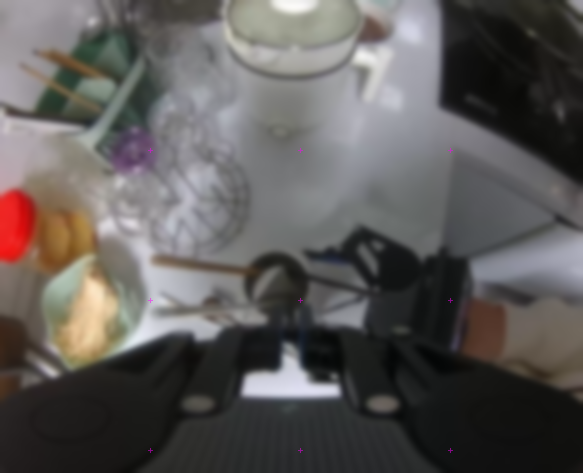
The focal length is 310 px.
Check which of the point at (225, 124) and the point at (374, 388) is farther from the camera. Farther: the point at (225, 124)
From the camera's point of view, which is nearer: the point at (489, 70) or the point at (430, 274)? The point at (430, 274) is nearer the lens.
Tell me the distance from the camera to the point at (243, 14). It's 30.3 cm away.
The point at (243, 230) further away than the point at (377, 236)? yes
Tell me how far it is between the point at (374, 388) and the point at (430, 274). Close to 15.8 cm.
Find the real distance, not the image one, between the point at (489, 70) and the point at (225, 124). That's roughly 55.9 cm.
